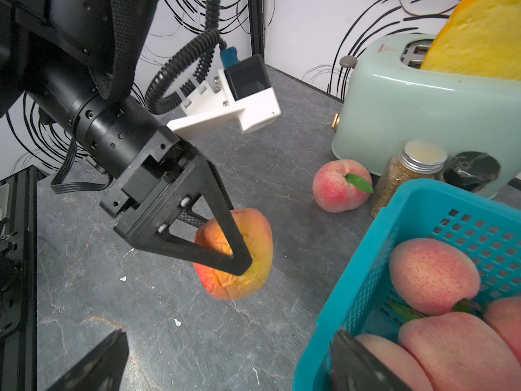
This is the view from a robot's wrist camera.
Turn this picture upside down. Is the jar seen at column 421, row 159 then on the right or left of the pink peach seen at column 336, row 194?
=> left
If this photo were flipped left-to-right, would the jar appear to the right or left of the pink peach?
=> left
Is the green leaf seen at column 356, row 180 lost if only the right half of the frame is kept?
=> no
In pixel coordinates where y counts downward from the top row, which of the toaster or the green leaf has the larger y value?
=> the green leaf
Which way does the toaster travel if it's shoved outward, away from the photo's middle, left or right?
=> right
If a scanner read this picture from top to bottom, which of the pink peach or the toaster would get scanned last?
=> the pink peach
